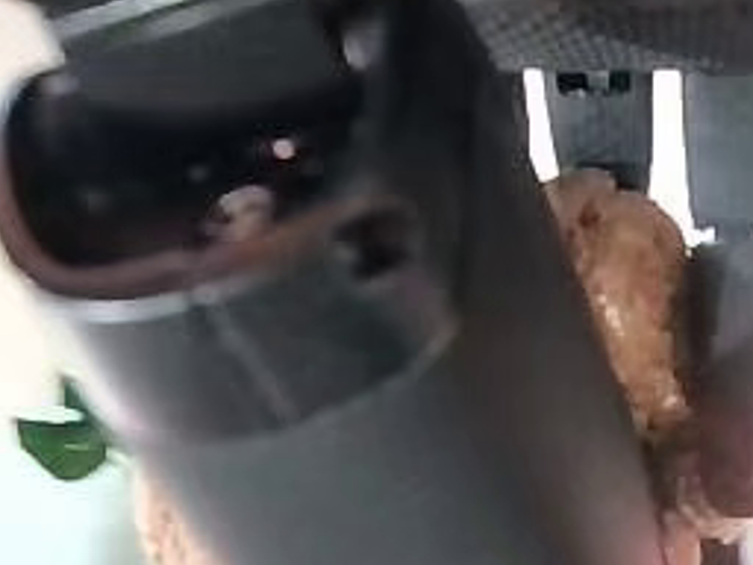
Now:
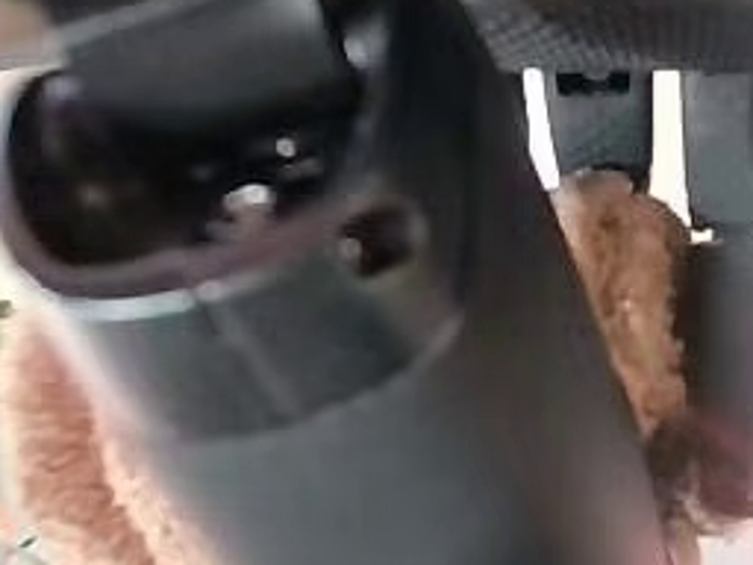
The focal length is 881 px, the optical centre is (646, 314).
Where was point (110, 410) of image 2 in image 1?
on the gripper
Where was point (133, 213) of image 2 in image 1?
on the gripper
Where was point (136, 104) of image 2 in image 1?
on the gripper
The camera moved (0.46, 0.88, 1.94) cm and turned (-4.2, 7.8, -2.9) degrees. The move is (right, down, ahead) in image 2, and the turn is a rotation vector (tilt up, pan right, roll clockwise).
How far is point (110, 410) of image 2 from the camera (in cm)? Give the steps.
Same point in image 1: it moves with the camera, so can't triangulate
Depth ≈ 6.2 cm
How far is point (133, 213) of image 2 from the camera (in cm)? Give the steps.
Same point in image 1: it moves with the camera, so can't triangulate
Depth ≈ 5.9 cm
